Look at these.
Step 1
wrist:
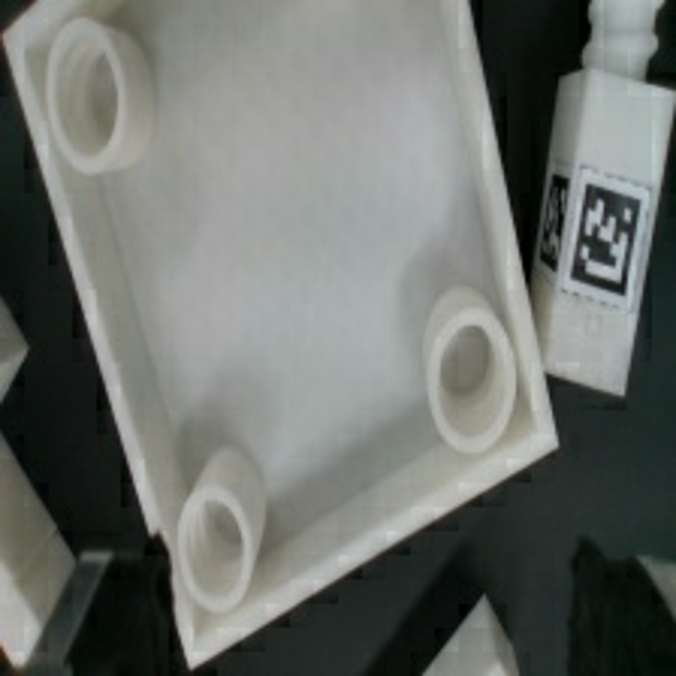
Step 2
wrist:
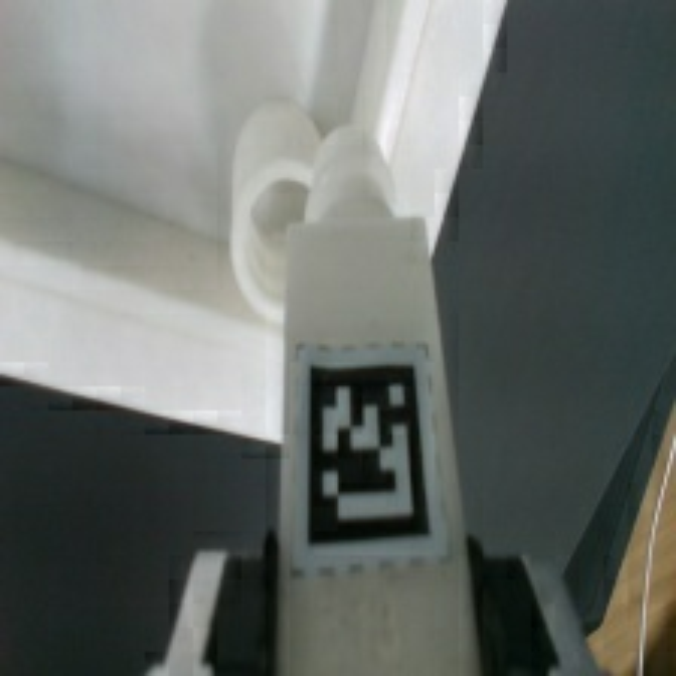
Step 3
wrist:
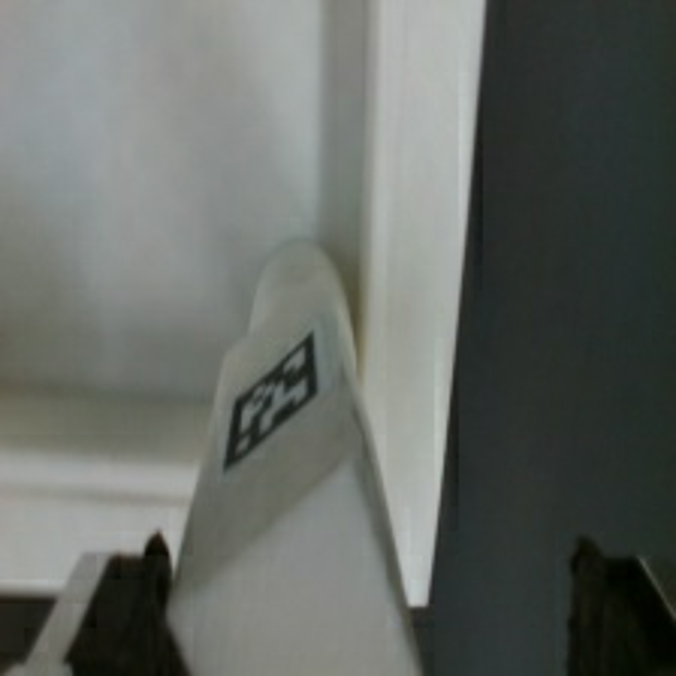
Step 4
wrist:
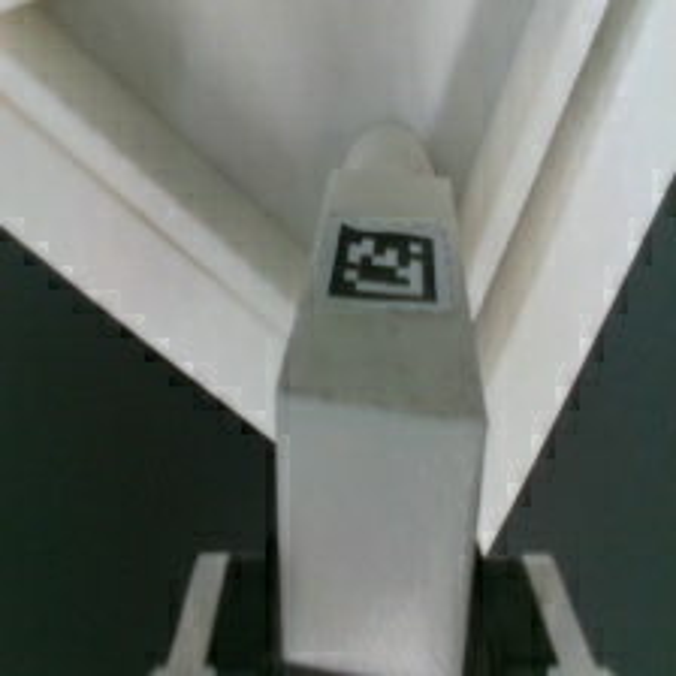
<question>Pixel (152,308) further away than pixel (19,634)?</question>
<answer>No.</answer>
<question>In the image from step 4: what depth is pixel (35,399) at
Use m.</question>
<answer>Somewhere near 0.185 meters.</answer>
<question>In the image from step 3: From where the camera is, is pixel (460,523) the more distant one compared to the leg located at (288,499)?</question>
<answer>Yes.</answer>
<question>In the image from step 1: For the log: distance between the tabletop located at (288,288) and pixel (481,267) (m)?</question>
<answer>That's roughly 0.085 meters.</answer>
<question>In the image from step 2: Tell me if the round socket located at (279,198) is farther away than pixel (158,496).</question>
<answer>No.</answer>
